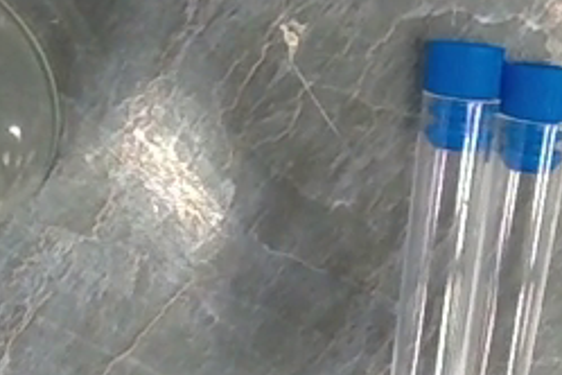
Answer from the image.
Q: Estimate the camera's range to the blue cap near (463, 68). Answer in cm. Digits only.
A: 14.3
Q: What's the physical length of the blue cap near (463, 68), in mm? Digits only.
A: 13
